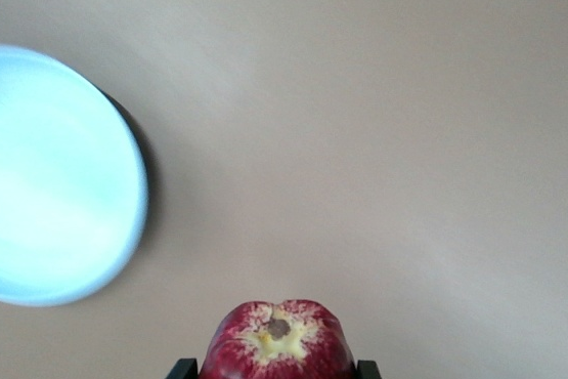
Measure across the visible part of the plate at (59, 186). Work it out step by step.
Physical size ≈ 20.0 cm
Edges: (58, 61), (58, 303)
Size in the image = 303 - 61 = 242 px
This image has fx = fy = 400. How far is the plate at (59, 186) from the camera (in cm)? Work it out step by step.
Depth = focal length × physical size / size in the image = 400 × 20.0 / 242 = 33.1 cm
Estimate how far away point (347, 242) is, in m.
0.358
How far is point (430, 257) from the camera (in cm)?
36.3
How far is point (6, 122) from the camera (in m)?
0.326
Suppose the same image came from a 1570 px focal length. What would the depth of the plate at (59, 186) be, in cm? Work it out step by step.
Depth = focal length × physical size / size in the image = 1570 × 20.0 / 242 = 129.8 cm
